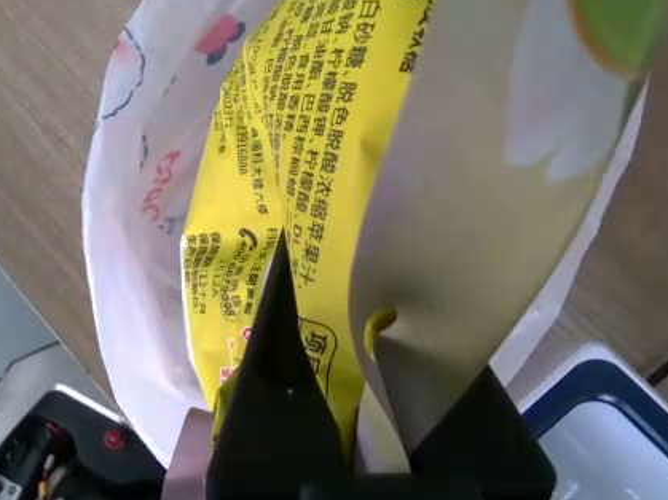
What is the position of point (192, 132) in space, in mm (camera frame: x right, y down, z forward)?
(-75, -62, 271)

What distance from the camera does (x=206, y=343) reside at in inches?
4.90

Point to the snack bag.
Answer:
[345, 161]

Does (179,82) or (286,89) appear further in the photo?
(179,82)

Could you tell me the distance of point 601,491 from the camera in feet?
0.658

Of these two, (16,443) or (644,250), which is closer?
(644,250)

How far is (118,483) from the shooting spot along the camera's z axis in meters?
0.752

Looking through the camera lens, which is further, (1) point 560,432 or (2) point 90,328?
(2) point 90,328

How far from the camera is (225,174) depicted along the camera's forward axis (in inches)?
4.95

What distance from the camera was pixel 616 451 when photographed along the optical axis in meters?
0.201

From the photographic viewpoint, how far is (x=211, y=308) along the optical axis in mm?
125

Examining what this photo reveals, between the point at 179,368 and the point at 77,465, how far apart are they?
72.5 centimetres

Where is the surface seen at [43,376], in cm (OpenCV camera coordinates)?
(-46.3, 20.3, 79.0)

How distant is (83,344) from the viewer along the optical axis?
0.283 meters

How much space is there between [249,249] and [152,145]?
158 mm

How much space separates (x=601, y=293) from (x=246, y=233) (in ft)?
0.738

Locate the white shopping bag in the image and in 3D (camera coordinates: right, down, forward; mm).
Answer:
[145,193], at (-94, -28, 254)

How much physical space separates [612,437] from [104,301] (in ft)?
0.678

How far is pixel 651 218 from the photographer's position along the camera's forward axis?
0.283 m
